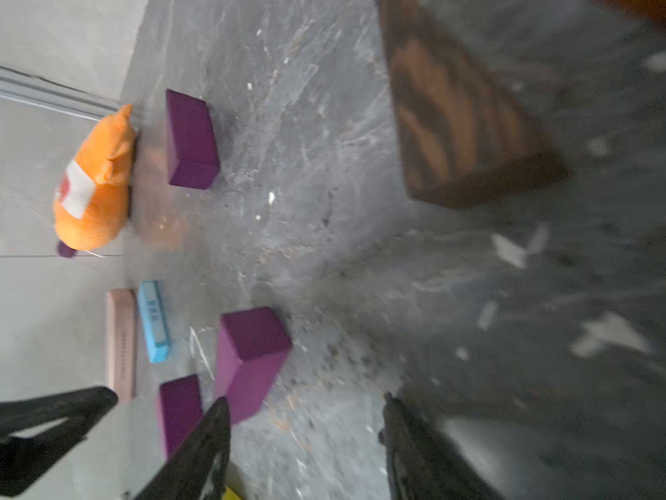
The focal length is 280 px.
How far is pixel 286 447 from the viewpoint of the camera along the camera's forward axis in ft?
0.48

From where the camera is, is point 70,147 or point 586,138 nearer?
point 586,138

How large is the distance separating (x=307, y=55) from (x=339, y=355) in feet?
0.42

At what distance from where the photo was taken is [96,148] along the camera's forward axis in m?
0.35

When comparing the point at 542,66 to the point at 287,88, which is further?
the point at 287,88

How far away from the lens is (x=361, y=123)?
11.2 centimetres

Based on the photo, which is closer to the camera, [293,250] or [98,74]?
[293,250]

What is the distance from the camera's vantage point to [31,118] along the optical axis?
18.39 inches

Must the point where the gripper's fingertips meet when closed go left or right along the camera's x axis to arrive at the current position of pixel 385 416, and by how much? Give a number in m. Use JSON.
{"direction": "right", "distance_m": 0.024}

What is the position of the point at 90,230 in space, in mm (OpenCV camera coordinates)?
(-341, -25, 367)

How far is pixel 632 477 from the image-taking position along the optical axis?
0.07 m

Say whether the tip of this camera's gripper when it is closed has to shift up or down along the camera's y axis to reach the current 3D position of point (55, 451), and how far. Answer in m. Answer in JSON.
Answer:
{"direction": "down", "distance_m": 0.048}

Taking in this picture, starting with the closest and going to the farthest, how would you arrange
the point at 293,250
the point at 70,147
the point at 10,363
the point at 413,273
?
the point at 413,273 → the point at 293,250 → the point at 10,363 → the point at 70,147

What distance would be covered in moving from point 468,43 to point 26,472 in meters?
0.25

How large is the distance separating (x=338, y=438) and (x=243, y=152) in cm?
15.5

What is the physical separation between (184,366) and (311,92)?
9.76 inches

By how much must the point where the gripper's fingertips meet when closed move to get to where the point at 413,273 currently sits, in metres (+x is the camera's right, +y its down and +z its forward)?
(0.034, -0.043, 0.003)

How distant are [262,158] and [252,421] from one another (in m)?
0.15

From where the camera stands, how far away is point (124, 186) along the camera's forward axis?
0.40 meters

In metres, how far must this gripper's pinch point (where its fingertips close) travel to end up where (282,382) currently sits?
0.06

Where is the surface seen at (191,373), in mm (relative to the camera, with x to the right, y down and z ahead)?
(-127, 103, 241)

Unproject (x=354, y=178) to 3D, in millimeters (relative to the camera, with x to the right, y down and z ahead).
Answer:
(8, -27, 115)

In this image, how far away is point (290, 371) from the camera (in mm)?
144

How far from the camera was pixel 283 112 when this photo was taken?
0.477ft

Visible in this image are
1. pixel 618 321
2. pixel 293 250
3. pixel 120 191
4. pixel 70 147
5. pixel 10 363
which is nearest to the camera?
pixel 618 321

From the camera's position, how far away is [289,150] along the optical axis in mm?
142

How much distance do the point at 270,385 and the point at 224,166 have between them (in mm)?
137
